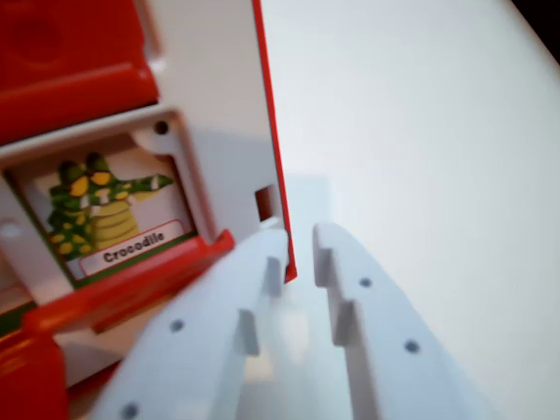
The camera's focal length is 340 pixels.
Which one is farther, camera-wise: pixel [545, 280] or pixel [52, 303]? Pixel [545, 280].
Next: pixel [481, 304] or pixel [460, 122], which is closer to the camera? Pixel [481, 304].
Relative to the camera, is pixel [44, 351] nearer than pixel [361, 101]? Yep.
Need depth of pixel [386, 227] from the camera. About 11.1 centimetres.
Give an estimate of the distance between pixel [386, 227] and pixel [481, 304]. About 3.9 centimetres.
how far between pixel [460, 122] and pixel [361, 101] About 4.2 centimetres.
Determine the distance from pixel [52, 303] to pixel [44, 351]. About 1.0 centimetres.
